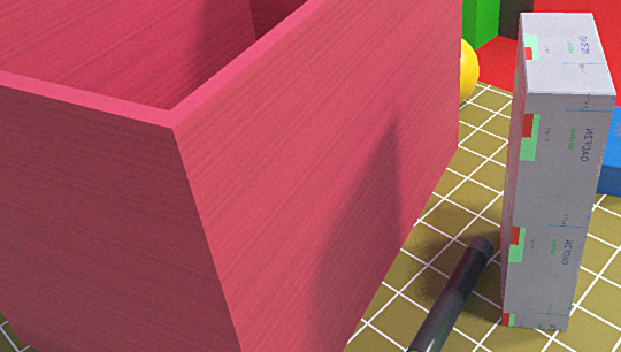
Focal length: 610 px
Prompt: depth from camera for the box at (x=552, y=165)
Response: 11.6 inches

Prompt: is the camera less than 30 inches away from the marker at (x=443, y=314)
Response: yep

Prompt: Which is the closer of the two, the spot at (x=299, y=196) or the spot at (x=223, y=29)?
Response: the spot at (x=299, y=196)

